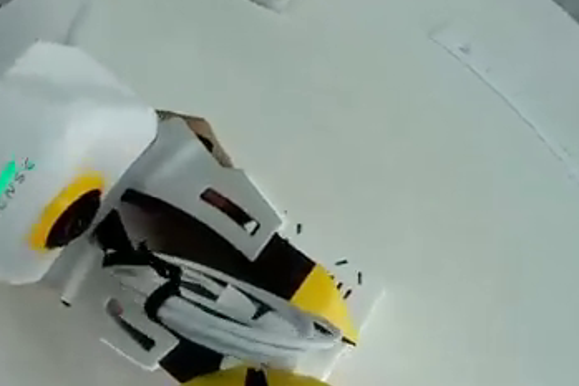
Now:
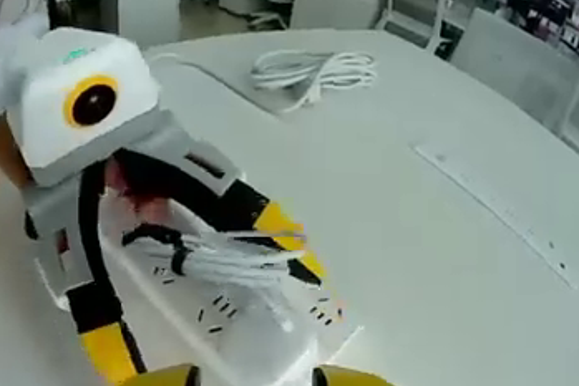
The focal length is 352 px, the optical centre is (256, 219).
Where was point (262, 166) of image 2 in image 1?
[260, 77]
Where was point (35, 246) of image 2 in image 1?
hidden
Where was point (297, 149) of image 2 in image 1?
[300, 47]
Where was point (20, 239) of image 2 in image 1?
hidden
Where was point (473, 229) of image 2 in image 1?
[502, 140]
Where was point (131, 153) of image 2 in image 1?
moved
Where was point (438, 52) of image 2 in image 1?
out of view
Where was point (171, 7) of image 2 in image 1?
out of view
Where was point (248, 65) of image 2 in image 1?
out of view
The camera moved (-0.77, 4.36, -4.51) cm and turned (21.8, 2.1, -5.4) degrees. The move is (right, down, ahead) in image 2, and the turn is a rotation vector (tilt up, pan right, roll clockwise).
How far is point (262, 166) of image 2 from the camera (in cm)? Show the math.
Same point in image 1: (260, 77)
Lens distortion: too large to triangulate
Depth by eye: about 36.1 cm
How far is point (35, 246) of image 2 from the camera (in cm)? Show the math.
Same point in image 1: hidden, so can't triangulate
Depth by eye: about 25.1 cm
